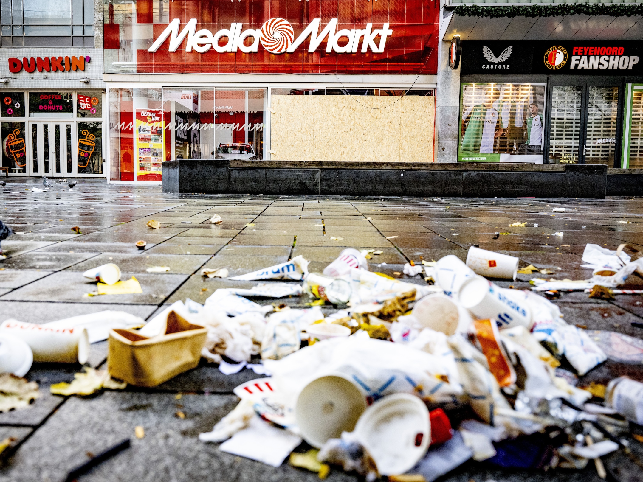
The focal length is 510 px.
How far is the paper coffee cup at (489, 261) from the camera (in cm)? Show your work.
Endpoints: (466, 257), (517, 270)
True size ≈ 28.4 cm
Size in pixels = √((517 − 466)² + (270 − 257)²) = 53 px
Distance from the camera = focal length × true size / size in pixels = 510 × 28.4 / 53 = 273.3 cm
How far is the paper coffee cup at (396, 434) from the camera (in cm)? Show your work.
Endpoints: (374, 402), (414, 465)
True size ≈ 15.9 cm
Size in pixels = √((414 − 374)² + (465 − 402)²) = 75 px
Distance from the camera = focal length × true size / size in pixels = 510 × 15.9 / 75 = 108.1 cm
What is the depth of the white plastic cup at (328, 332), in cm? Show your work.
Endpoints: (308, 333), (348, 328)
True size ≈ 14.1 cm
Size in pixels = √((348 − 308)² + (333 − 328)²) = 40 px
Distance from the camera = focal length × true size / size in pixels = 510 × 14.1 / 40 = 179.8 cm
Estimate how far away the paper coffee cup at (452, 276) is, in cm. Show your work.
Endpoints: (436, 262), (463, 285)
True size ≈ 14.6 cm
Size in pixels = √((463 − 436)² + (285 − 262)²) = 35 px
Distance from the camera = focal length × true size / size in pixels = 510 × 14.6 / 35 = 212.7 cm
